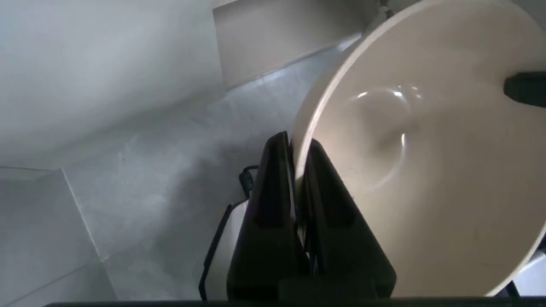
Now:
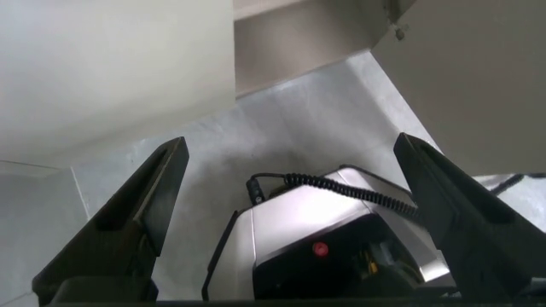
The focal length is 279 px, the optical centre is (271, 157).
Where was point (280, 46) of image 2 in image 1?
[268, 35]
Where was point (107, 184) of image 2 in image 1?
[101, 184]
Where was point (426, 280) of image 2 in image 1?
hidden
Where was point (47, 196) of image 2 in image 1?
[38, 199]
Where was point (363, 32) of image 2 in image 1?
[353, 16]
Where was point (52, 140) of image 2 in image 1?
[36, 142]
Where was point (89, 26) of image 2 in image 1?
[54, 19]
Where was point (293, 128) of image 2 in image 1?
[286, 118]
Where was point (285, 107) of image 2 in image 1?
[277, 98]
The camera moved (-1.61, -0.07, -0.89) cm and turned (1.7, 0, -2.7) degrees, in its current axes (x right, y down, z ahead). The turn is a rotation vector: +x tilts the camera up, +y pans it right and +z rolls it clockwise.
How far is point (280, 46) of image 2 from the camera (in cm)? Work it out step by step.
Same point in image 1: (268, 35)
Lens distortion: small
With the camera's turn undone = (268, 35) rotated by (-1.7, 0, 2.7) degrees = (274, 45)
Disparity in x = 274 - 280 = -6 px, too small to triangulate
Estimated depth ≈ 67.1 cm
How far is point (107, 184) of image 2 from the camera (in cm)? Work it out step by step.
Same point in image 1: (101, 184)
Lens distortion: small
With the camera's turn undone = (101, 184) rotated by (-1.7, 0, 2.7) degrees = (99, 184)
Disparity in x = 99 - 107 = -8 px, too small to triangulate
Estimated depth ≈ 67.6 cm
